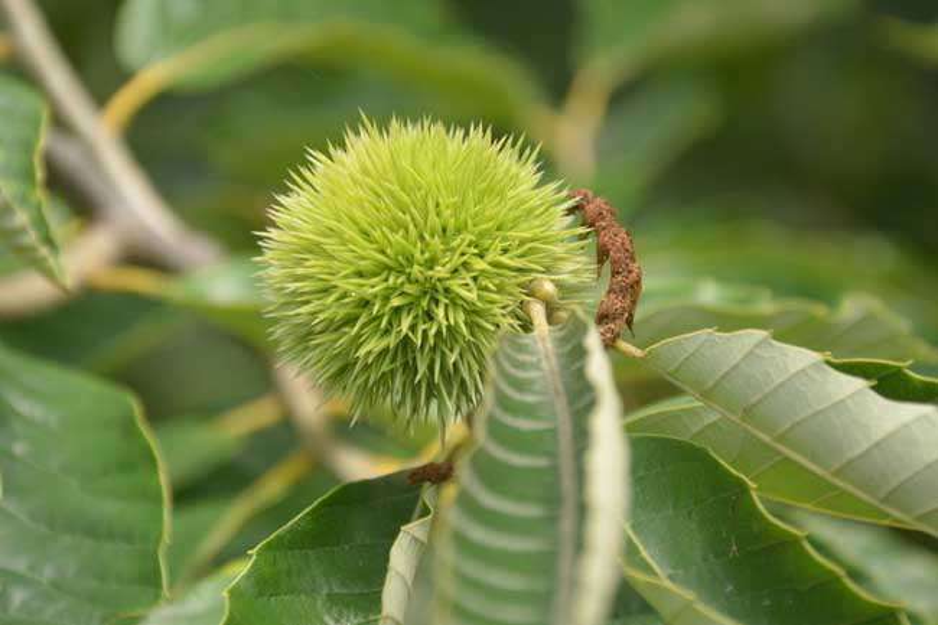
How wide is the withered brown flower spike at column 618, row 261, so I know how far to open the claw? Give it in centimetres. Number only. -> 0.6
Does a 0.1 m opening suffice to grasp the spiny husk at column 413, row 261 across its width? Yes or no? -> Yes.
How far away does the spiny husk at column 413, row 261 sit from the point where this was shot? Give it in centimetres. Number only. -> 27.4
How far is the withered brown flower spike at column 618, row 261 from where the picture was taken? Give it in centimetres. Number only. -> 27.0
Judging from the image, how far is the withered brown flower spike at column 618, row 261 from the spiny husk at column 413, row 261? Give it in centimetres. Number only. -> 3.2
